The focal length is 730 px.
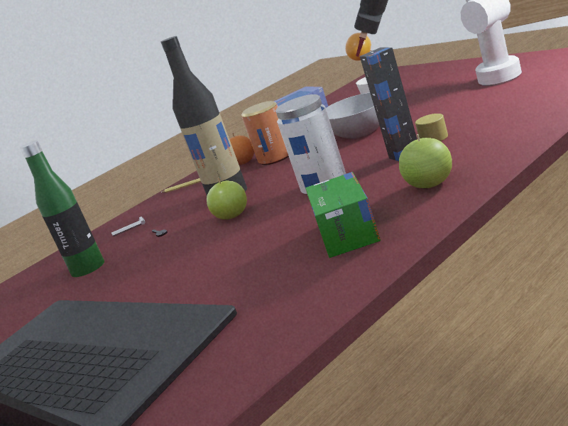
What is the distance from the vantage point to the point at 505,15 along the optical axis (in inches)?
55.68

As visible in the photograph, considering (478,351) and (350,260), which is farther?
(478,351)

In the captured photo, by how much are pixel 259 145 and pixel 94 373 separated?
0.67 meters

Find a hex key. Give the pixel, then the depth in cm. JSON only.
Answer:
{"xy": [129, 227], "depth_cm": 135.0}

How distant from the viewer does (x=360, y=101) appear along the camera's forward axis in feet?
4.86

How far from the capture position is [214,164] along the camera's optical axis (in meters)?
1.29

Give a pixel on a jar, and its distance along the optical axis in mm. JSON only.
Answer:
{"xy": [309, 140], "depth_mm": 1156}

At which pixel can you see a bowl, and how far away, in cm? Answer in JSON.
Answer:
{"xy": [355, 121], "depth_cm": 136.3}

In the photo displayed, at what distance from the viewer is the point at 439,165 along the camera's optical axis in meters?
1.04

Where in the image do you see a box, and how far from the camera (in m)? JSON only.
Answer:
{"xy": [343, 214], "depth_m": 0.949}

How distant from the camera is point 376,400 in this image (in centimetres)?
220.0

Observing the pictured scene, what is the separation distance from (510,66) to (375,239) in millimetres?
643

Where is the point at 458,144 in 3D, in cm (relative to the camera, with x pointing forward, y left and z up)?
(120.3, -28.9, 11.4)

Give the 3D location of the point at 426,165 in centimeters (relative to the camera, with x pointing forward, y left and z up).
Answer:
(103.5, -20.3, 6.7)

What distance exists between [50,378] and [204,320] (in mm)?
200

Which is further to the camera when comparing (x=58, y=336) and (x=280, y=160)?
(x=280, y=160)

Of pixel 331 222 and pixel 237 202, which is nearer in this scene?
pixel 331 222

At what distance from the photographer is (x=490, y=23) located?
4.556ft

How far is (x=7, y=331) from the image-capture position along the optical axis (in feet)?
3.61

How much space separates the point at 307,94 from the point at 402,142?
38.4 cm

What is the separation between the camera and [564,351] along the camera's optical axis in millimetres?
2123
